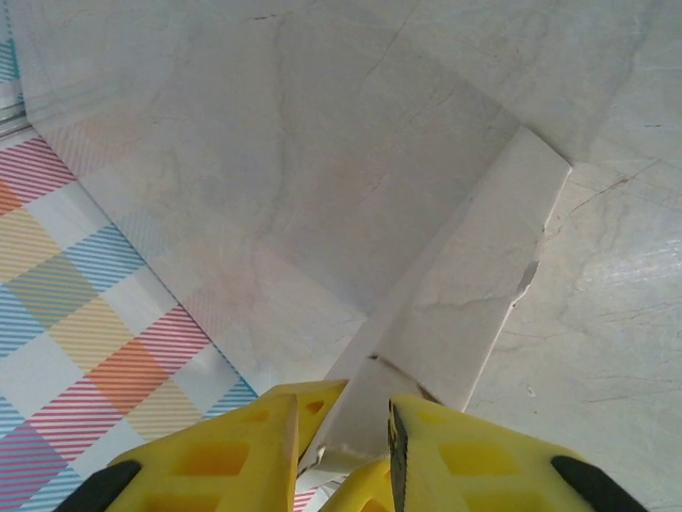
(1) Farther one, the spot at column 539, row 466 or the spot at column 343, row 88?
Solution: spot at column 343, row 88
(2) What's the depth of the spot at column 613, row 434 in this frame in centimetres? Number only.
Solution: 24.8
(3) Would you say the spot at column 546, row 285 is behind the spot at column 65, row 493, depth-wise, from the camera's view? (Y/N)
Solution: N.
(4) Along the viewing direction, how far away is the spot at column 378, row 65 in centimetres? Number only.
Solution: 20.5
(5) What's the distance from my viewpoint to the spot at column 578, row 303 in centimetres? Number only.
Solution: 21.1
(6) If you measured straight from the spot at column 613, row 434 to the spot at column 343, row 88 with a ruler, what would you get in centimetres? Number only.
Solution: 25.6
